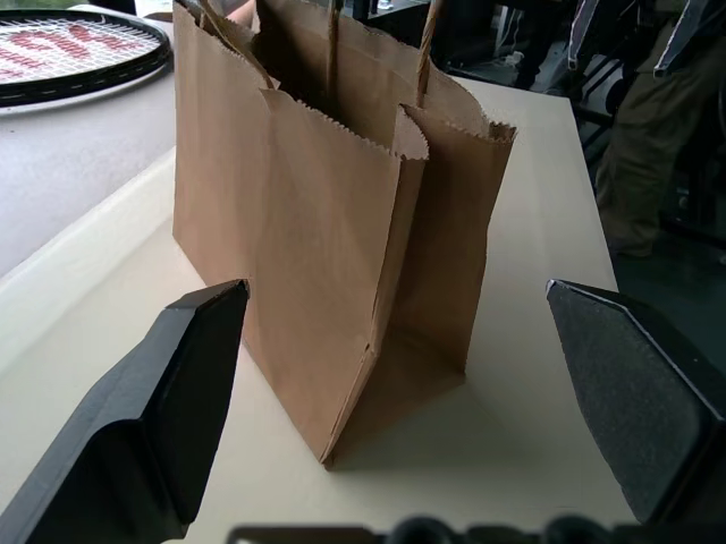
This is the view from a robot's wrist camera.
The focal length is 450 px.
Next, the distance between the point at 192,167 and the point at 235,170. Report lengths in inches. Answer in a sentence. The actual distance between the point at 192,167 and the point at 235,170 is close to 2 inches.
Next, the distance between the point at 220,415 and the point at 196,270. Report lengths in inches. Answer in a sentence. The actual distance between the point at 220,415 and the point at 196,270 is close to 8 inches.
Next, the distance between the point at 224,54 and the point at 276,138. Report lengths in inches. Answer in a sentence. The actual distance between the point at 224,54 and the point at 276,138 is close to 2 inches.
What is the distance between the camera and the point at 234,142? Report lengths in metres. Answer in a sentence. The point at 234,142 lies at roughly 0.20 metres from the camera.
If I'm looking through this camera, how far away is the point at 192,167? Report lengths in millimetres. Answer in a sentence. Measured from the camera, the point at 192,167 is 248 millimetres away.
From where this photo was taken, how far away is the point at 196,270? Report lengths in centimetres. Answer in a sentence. From where the picture was taken, the point at 196,270 is about 28 centimetres away.
